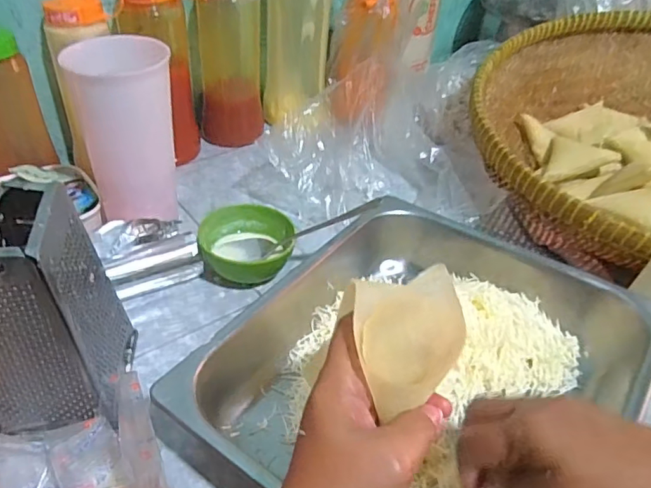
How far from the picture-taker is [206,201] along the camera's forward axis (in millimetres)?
594

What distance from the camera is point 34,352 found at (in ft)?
0.97

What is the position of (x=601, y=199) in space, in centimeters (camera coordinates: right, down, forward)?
(28.6, -4.3, 59.4)

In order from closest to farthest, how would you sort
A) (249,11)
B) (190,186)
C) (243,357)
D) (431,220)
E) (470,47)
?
(243,357)
(431,220)
(190,186)
(249,11)
(470,47)

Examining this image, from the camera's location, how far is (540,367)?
43.7 cm

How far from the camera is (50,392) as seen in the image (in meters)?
0.32

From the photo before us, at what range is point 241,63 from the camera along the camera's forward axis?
0.73 meters

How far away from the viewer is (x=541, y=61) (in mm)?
745

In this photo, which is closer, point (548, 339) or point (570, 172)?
point (548, 339)

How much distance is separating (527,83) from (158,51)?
50.4cm

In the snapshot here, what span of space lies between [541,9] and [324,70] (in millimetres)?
419

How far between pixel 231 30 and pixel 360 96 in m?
0.23

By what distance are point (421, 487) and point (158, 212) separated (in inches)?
13.31

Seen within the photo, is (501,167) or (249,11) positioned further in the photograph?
(249,11)

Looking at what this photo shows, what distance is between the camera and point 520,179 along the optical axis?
1.713 ft

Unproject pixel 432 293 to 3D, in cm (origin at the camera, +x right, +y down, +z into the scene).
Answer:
(5.4, 2.7, 27.7)

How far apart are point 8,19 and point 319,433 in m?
0.54

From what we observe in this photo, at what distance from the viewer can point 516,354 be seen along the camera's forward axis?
1.423 feet

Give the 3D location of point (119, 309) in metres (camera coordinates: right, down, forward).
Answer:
(-0.170, 0.054, 0.395)

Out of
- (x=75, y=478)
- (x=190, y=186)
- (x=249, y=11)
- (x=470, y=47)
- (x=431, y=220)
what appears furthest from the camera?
(x=470, y=47)

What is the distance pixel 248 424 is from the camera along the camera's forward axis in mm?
373

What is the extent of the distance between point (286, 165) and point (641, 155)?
39.5 cm

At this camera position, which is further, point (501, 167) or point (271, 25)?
point (271, 25)
